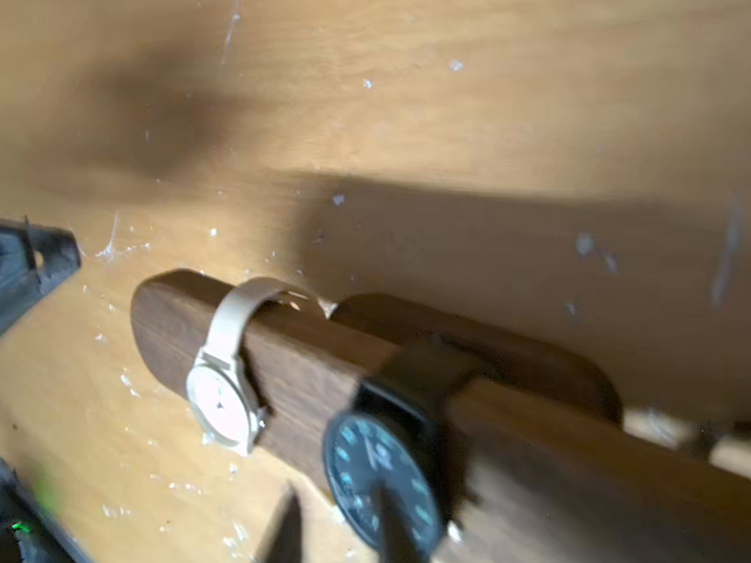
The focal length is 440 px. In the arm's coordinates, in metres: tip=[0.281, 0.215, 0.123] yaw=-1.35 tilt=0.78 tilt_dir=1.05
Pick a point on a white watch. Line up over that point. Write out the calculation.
White watch: pixel (225, 405)
Going straight down, the gripper lands at: (385, 477)
Offset right in the picture ~ -0.065 m
Offset up in the picture ~ 0.005 m
Picture right, in the arm's axes = (cos(yaw), sin(yaw)) = (cos(-1.35), sin(-1.35)) = (0.219, -0.976)
Picture up, in the arm's axes = (-sin(yaw), cos(yaw)) = (0.976, 0.219)
Move = offset right * picture right + offset up * picture up = -0.065 * (0.219, -0.976) + 0.005 * (0.976, 0.219) = (-0.009, 0.065) m
Target = tip + move = (0.281, 0.215) + (-0.009, 0.065) = (0.272, 0.280) m
Distance to move = sqrt((-0.009)**2 + 0.065**2) = 0.066 m
Already lined up (within 0.02 m)? 0.066 >= 0.02, so no
